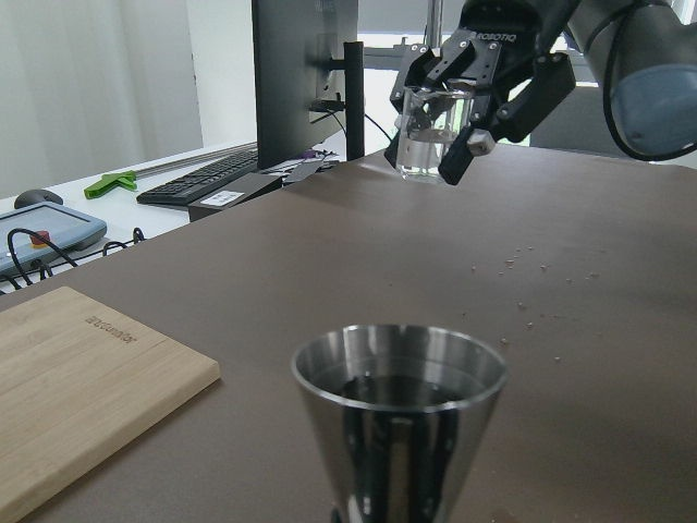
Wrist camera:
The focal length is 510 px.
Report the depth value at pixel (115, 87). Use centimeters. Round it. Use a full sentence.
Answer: Pixel (115, 87) sits 232 centimeters from the camera.
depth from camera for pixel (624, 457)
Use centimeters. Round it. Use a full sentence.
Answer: Relative to the camera, pixel (624, 457) sits at a depth of 36 centimeters.
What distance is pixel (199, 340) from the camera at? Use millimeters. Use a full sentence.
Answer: In camera coordinates, pixel (199, 340) has a depth of 487 millimeters.
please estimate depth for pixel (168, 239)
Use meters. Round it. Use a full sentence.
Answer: Pixel (168, 239) appears at a camera distance of 0.70 meters.
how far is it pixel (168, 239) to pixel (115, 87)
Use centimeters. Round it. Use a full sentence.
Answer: Pixel (168, 239) and pixel (115, 87) are 197 centimeters apart.
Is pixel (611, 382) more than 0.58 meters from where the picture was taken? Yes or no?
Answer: no
